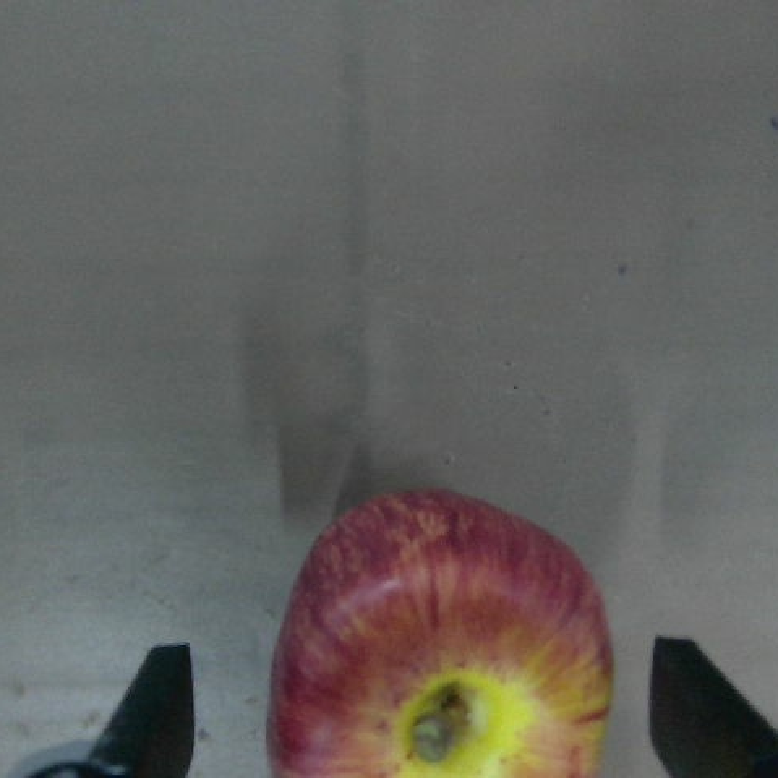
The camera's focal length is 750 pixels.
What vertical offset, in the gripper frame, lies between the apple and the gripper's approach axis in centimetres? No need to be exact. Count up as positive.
+2
